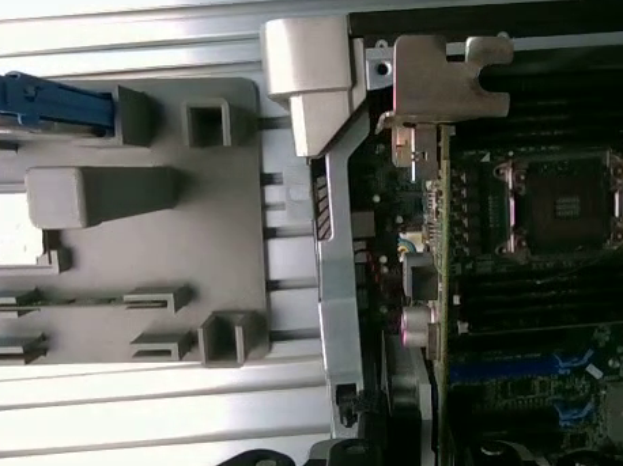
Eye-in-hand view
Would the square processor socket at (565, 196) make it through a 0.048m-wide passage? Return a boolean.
False

